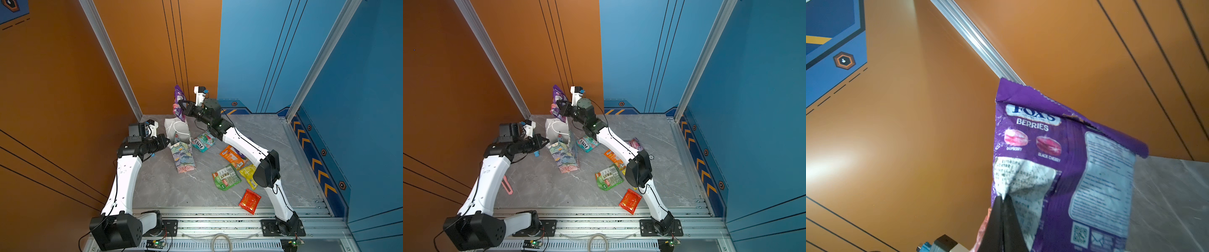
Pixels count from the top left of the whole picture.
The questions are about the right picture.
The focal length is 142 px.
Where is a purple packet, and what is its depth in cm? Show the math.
Pixel: (1056, 152)
Edges: (993, 159), (1131, 193)
Apparent size = √((1131 − 993)² + (193 − 159)²) = 142 px
Real size ≈ 11.0 cm
Distance = focal length × real size / apparent size = 142 × 11.0 / 142 = 11.0 cm
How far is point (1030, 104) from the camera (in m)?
0.116
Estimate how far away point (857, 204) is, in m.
0.395
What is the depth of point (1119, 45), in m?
0.273
